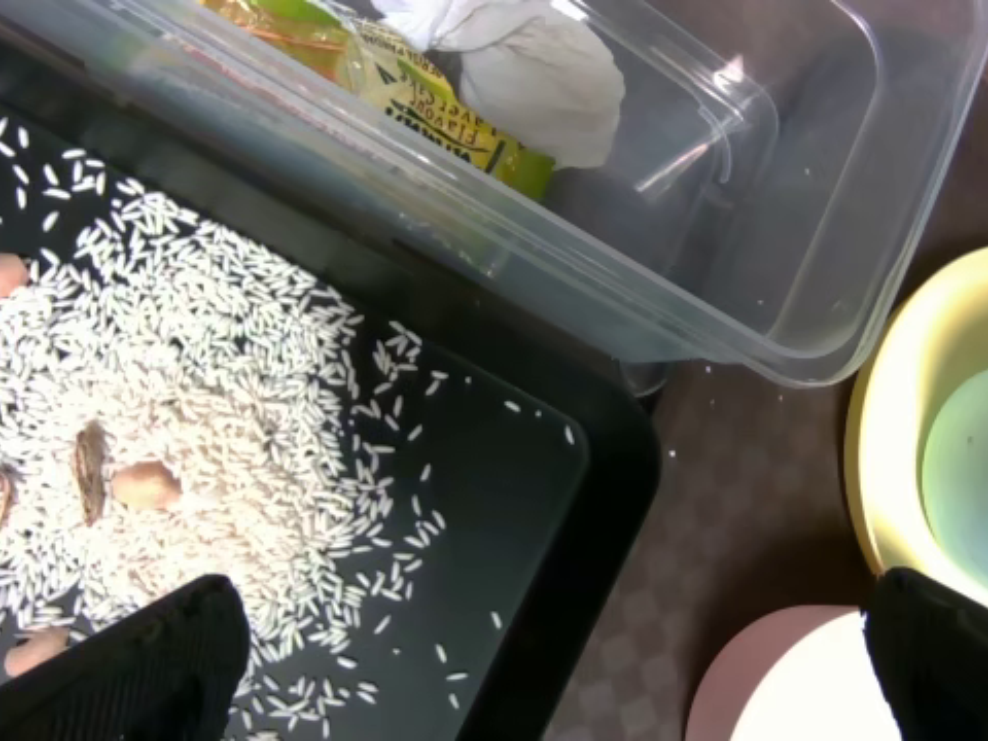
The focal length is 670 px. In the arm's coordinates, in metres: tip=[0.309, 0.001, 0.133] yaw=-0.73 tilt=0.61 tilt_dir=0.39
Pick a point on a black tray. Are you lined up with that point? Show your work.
Black tray: at (530, 558)
Spot straight below the gripper: (426, 506)
Offset right in the image ≈ 0.037 m
Offset up in the image ≈ -0.018 m
Image right, in the arm's axes = (cos(yaw), sin(yaw)) = (cos(-0.73), sin(-0.73)) = (0.745, -0.667)
Image up, in the arm's axes = (-sin(yaw), cos(yaw)) = (0.667, 0.745)
Move = offset right · image right + offset up · image up = 0.037 · (0.745, -0.667) + (-0.018) · (0.667, 0.745) = (0.016, -0.038) m
Goal = tip + move = (0.309, 0.001) + (0.016, -0.038) = (0.325, -0.037) m
Length of the move = √(0.016² + (-0.038)²) = 0.041 m
Lined up (within 0.02 m)? 0.041 ≥ 0.02, so no
